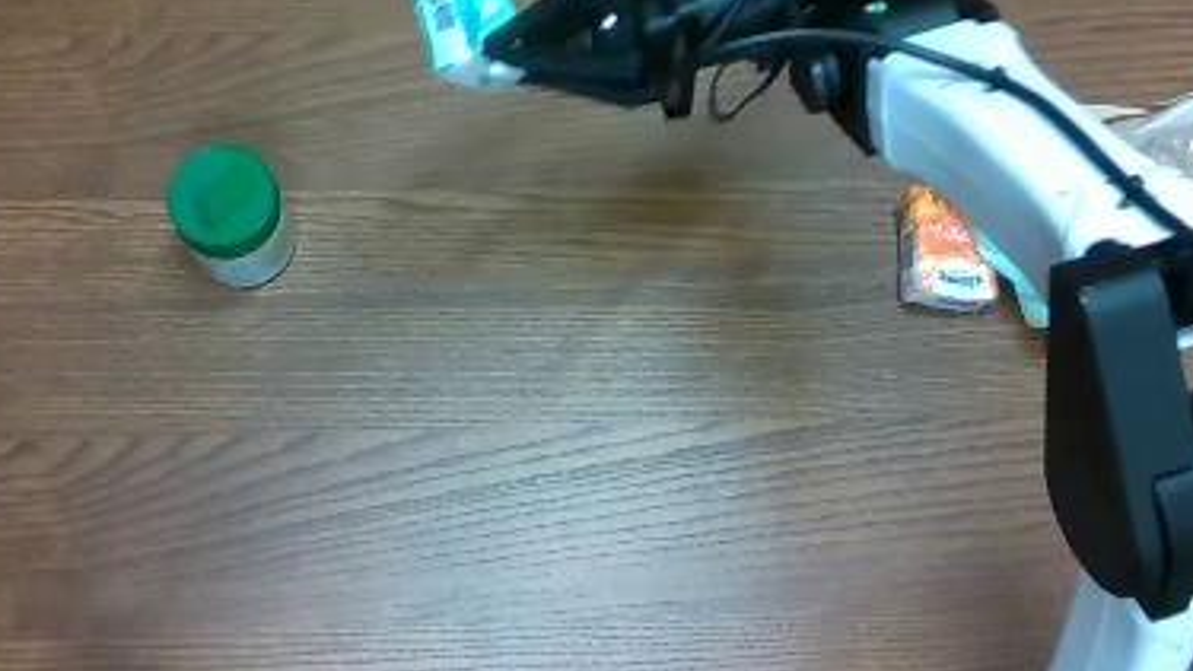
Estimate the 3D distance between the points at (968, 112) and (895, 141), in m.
0.060
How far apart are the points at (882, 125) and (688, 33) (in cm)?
10.4
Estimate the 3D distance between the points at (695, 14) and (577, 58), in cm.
6.7
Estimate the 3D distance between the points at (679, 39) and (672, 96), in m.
0.075
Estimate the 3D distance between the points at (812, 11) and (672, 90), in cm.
9.0
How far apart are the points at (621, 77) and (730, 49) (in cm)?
5.7
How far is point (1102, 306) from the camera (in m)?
0.478
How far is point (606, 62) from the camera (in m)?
0.716
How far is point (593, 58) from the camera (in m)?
0.720
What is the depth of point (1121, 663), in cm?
58.0
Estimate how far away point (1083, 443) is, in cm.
50.9
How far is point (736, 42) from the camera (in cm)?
72.8
